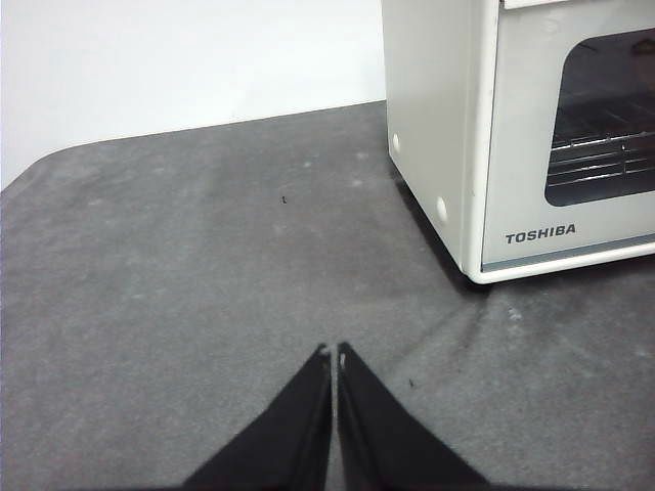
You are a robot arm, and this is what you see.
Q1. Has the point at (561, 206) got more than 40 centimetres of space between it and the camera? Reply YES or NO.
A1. NO.

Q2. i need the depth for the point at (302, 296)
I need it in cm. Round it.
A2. Close to 33 centimetres.

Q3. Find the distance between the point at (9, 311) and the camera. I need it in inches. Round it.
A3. That's 14 inches.

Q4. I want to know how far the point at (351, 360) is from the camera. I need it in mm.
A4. Depth: 103 millimetres.

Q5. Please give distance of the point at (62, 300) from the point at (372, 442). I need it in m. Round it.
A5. roughly 0.36 metres

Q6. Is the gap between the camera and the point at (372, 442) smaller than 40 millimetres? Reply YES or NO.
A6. NO.

